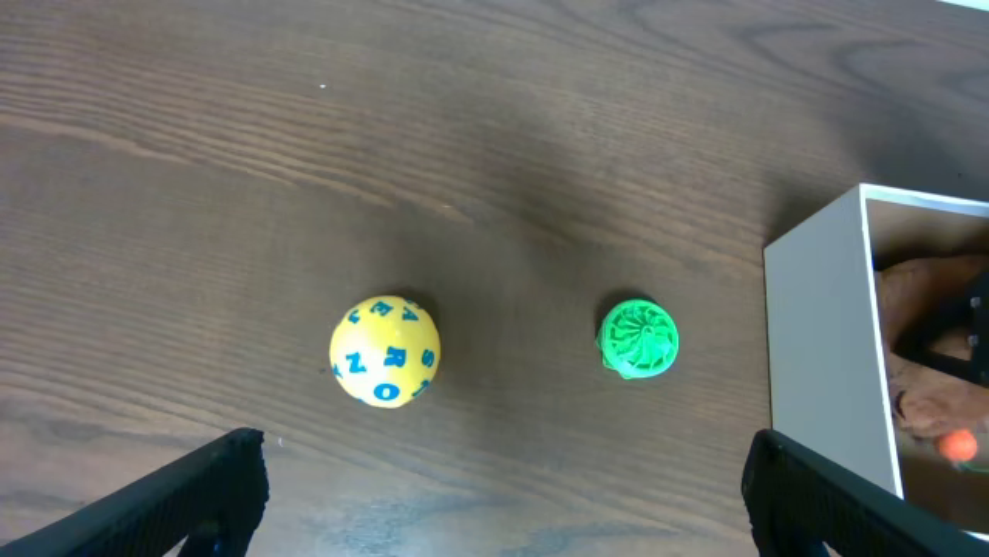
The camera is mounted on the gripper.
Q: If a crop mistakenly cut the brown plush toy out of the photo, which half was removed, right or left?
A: right
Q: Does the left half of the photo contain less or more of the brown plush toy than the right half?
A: less
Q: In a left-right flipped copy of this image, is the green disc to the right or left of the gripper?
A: left
